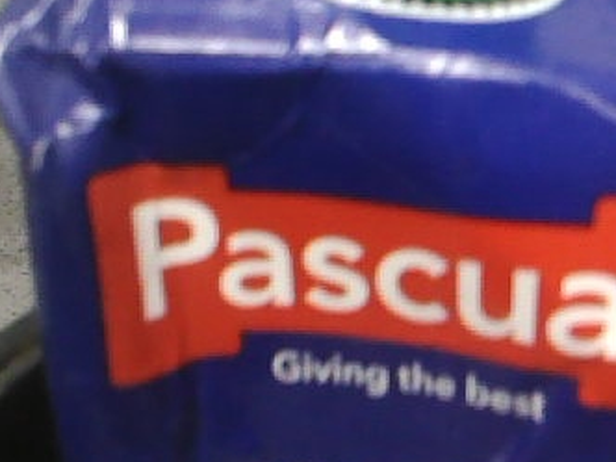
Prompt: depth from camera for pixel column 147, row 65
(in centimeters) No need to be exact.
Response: 7 centimeters

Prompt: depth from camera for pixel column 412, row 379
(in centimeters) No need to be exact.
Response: 8 centimeters

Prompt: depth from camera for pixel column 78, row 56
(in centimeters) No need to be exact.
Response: 7 centimeters

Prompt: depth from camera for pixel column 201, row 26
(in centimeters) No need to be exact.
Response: 7 centimeters

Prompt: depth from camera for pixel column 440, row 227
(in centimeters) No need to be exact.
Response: 7 centimeters

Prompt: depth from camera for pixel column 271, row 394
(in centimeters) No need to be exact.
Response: 8 centimeters

